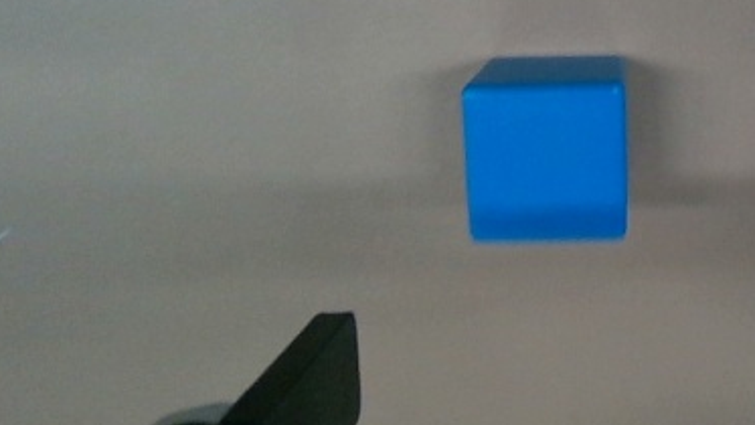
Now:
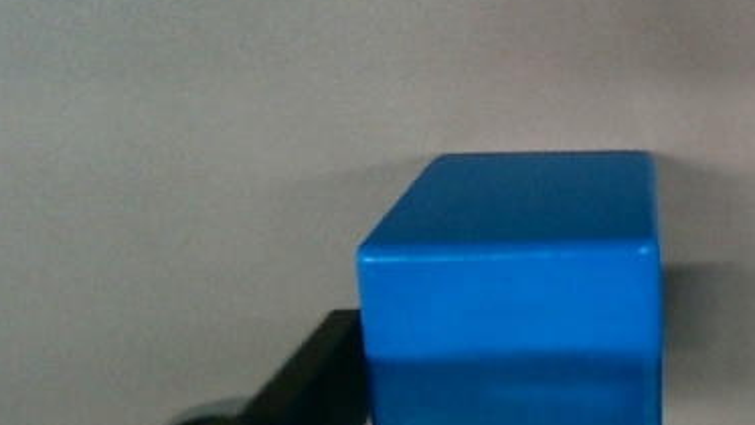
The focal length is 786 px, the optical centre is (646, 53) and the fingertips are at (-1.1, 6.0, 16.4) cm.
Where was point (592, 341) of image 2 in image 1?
[587, 140]
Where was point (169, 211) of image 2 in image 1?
[320, 94]
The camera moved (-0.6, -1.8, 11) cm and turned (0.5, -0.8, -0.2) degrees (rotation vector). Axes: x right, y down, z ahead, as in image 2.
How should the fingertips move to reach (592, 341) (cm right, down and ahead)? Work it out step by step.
Match in image 1: (587, 140)
Lens distortion: small
Corrected for the turn = (587, 140) rotated by (-0.5, 0.8, 0.2) degrees = (598, 147)
Disparity in y = 147 - 341 = -194 px
Pixels from centre = 147 - 53 = 94 px
Depth = (focal length · move down - pixels from centre · move ahead) / disparity = (786 · (-1.8) - 94 · 11) / (-194) = (-1414.8 - 1034) / (-194) = -2448.8 / (-194) = 12.6 cm
Right of the camera = (x - centre x) · depth / focal length = (592 - 646) · 12.6 / 786 = -0.9 cm
Down from the camera = (y - centre y) · depth / focal length = (341 - 53) · 12.6 / 786 = 4.6 cm
From the fingertips = (right, down, depth) - fingertips = (-0.9, 4.6, 12.6) - (-1.1, 6.0, 16.4) = (0.2, -1.4, -3.8) cm
Is that point where the fingertips would close? maybe
